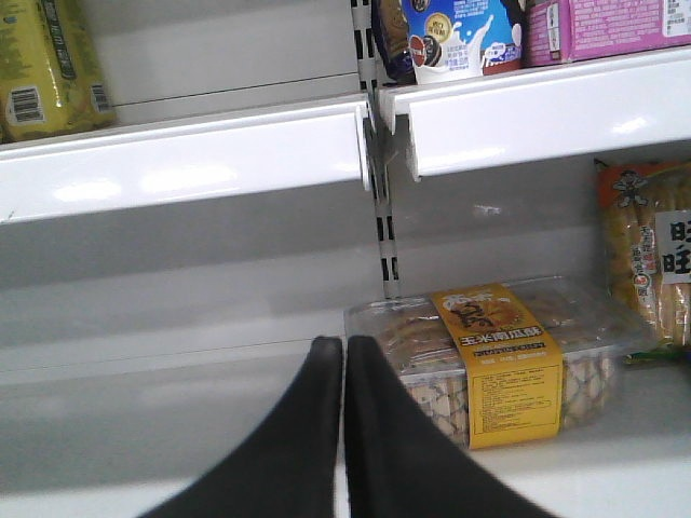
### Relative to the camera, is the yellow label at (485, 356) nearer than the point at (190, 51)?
yes

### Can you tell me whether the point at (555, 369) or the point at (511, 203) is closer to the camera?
the point at (555, 369)

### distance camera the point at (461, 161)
22.5 cm

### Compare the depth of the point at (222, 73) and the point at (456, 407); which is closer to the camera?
the point at (456, 407)

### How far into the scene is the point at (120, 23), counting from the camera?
55.7 cm

